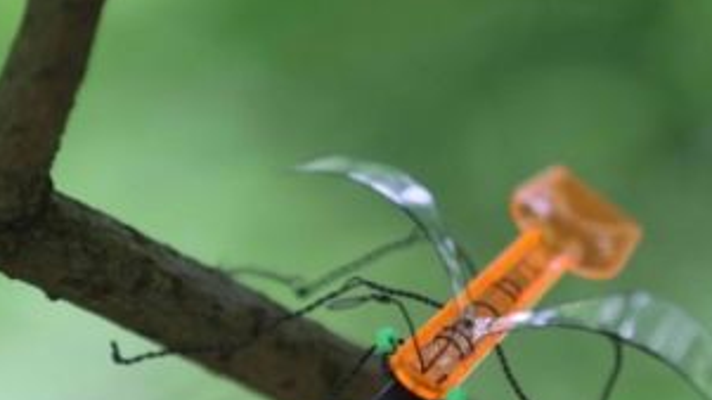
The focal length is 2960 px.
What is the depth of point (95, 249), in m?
0.599
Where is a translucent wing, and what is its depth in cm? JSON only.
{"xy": [642, 334], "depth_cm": 57.6}
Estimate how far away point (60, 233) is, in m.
0.593
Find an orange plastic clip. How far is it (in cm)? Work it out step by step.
Pixel: (519, 278)
Endpoints: (405, 386), (604, 197)
Apparent span = sqrt((604 - 405)**2 + (386 - 197)**2) = 274 px
True span ~ 6.1 cm
Distance from the camera = focal length * true span / apparent span = 2960 * 6.1 / 274 = 65.9 cm
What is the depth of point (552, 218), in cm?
66.6
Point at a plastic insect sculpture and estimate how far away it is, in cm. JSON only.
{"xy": [483, 323], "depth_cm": 62.3}
